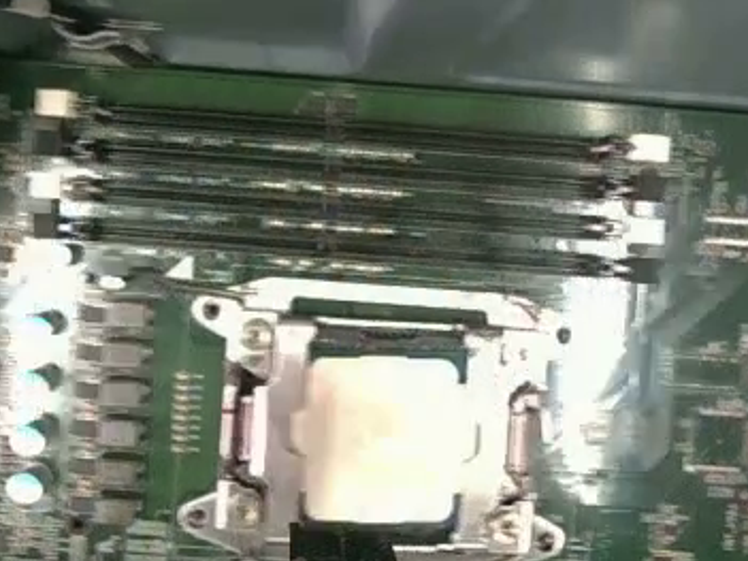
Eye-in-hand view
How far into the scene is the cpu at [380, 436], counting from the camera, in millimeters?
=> Somewhere near 220 millimeters.
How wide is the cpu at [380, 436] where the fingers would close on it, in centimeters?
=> It measures about 4.7 centimeters.
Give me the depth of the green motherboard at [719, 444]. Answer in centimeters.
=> Estimated at 23.0 centimeters.
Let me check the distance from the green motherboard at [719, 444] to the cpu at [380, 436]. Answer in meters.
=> I get 0.095 meters.
